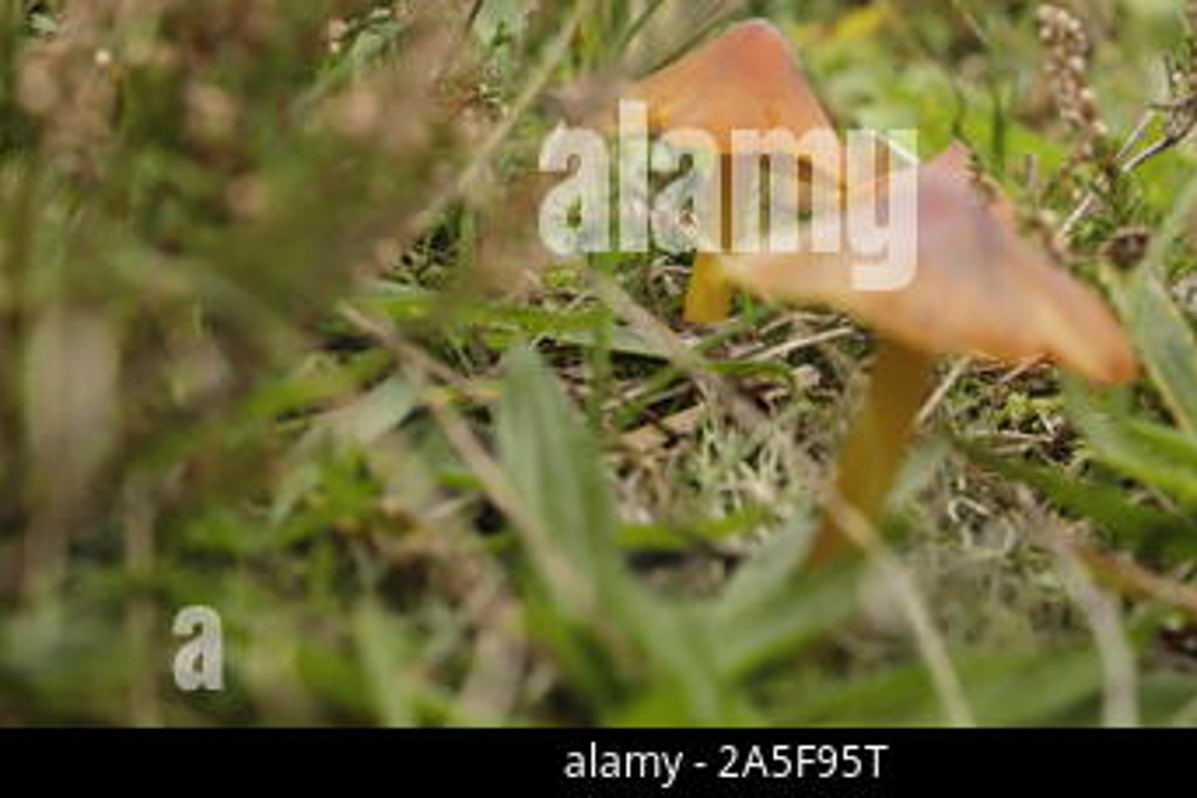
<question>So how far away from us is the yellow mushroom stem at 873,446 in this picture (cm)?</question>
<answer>Roughly 29 cm.</answer>
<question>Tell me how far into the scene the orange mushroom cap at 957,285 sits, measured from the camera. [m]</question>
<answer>About 0.28 m from the camera.</answer>
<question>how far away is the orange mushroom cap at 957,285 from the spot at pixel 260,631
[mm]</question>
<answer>About 73 mm apart.</answer>
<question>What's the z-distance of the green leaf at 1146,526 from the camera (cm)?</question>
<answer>I'd estimate 31 cm.</answer>
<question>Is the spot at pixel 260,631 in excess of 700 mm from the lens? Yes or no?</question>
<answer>no</answer>
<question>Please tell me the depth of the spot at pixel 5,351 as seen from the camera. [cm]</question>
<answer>Looks like 27 cm.</answer>
